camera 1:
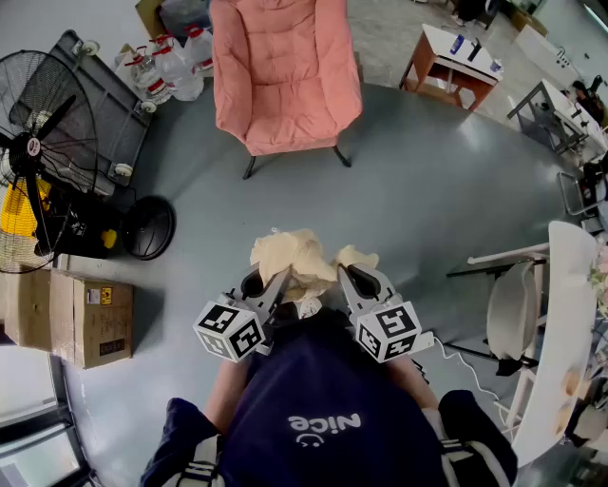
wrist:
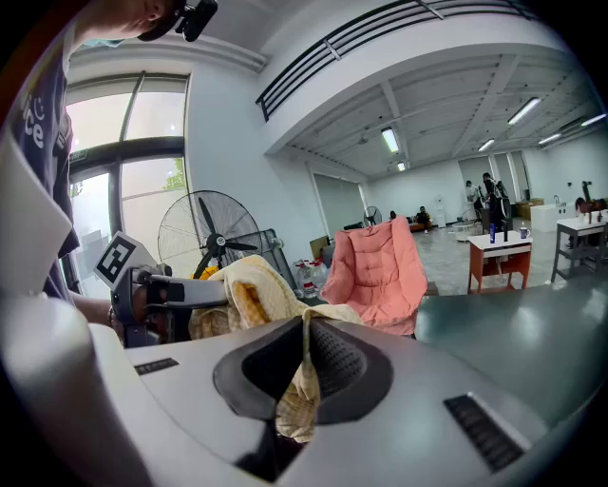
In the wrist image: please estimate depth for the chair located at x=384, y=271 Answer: approx. 106 cm
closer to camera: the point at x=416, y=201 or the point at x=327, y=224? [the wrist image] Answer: the point at x=327, y=224
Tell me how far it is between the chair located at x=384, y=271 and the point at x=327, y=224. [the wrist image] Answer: approx. 246 cm
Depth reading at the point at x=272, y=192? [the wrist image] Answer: approx. 225 cm
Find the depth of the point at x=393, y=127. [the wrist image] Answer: approx. 194 cm
